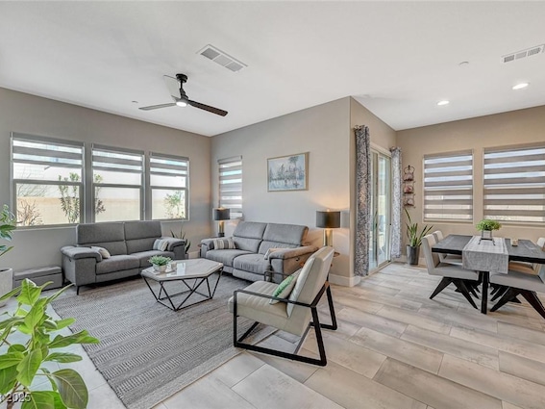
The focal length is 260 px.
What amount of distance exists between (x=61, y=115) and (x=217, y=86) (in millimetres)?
2892

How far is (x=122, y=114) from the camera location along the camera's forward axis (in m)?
5.28

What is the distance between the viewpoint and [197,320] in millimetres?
3067

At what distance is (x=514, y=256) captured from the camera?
2861 mm

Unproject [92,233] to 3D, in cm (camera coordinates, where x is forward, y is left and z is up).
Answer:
(476, 315, -51)

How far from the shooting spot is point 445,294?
12.2ft

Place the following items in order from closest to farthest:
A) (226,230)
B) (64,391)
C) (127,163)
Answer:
(64,391) → (127,163) → (226,230)

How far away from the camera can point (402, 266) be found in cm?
544

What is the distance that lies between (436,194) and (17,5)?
263 inches

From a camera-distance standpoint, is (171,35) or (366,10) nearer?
(366,10)

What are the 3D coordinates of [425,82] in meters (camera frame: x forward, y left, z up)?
(3.62, -2.18, 1.74)

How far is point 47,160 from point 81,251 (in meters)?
1.74

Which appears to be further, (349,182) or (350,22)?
(349,182)

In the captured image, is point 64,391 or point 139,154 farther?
point 139,154

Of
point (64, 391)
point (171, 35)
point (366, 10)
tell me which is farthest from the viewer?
point (171, 35)

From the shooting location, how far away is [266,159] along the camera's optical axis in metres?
5.47

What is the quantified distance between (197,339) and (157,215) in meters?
3.92

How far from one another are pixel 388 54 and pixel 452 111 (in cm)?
259

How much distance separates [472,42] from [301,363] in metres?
3.66

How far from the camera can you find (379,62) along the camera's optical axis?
3.14 m

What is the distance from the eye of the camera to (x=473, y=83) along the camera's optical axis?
11.8 feet

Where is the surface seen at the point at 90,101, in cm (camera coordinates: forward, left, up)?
(462, 309, 176)

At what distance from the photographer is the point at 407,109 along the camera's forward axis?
4.65 metres
